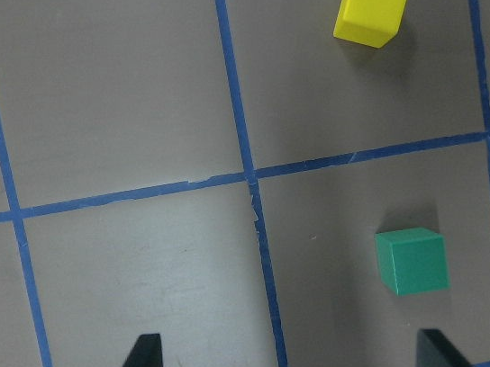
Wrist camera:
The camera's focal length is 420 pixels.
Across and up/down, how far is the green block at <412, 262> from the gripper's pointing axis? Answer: 126 mm to the right, then 29 mm down
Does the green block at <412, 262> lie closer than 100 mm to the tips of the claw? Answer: no
